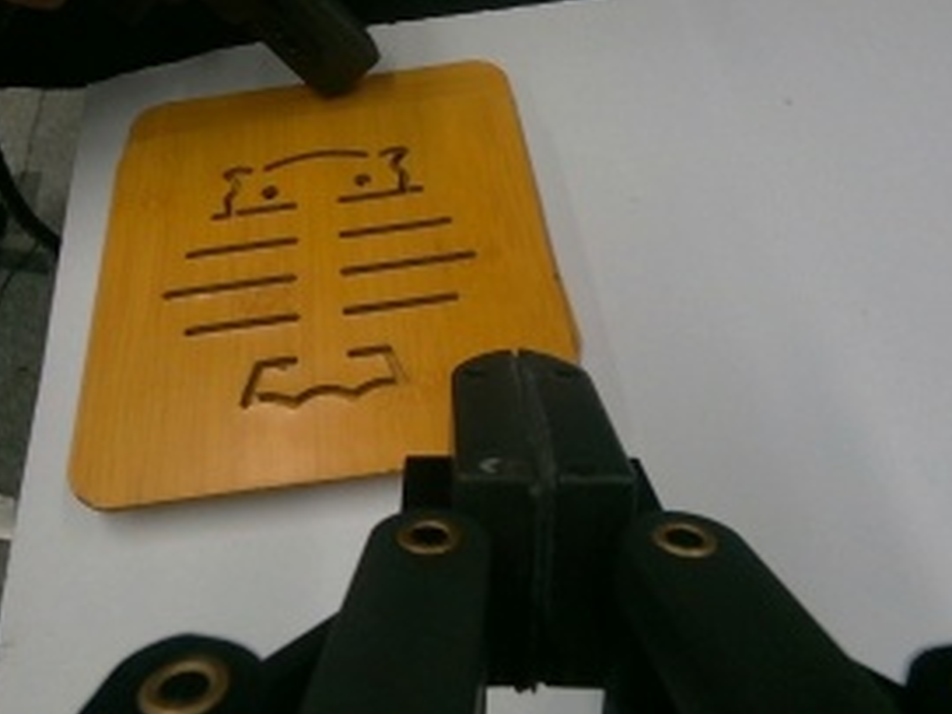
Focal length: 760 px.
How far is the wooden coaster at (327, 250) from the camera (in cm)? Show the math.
Actual size ~ 14.0 cm
Edges: (97, 313), (548, 250)
Size in the image = sqrt((548 - 97)**2 + (313 - 250)**2) = 455 px
Distance = focal length * actual size / size in the image = 760 * 14.0 / 455 = 23.4 cm
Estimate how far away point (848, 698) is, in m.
0.052
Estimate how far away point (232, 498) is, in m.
0.209
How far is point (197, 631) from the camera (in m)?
0.192
